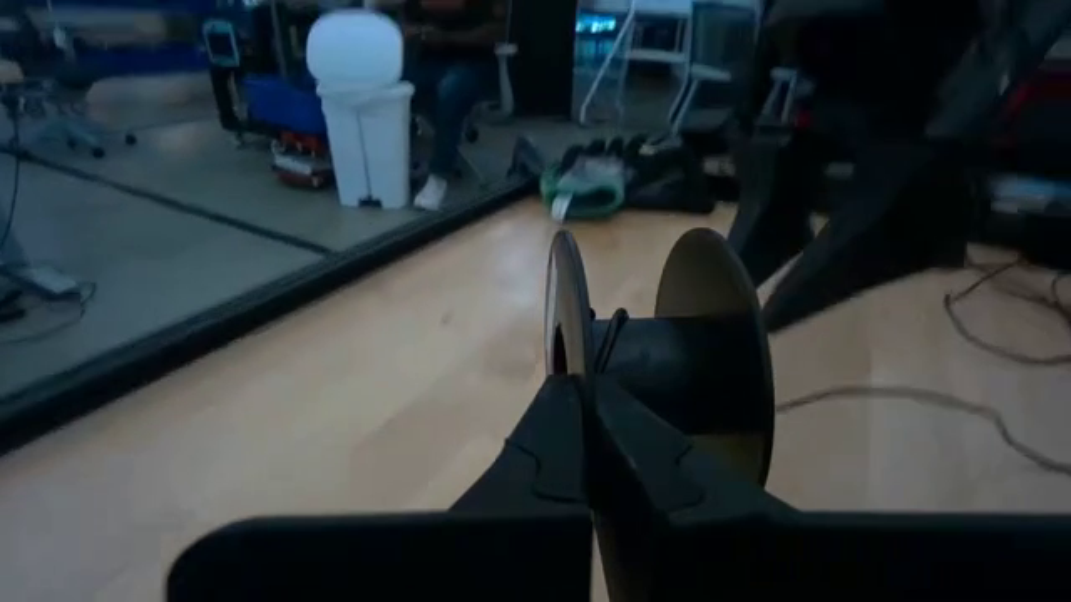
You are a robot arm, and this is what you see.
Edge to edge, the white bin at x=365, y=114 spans 0.40m.
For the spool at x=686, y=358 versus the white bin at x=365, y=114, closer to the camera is the spool.
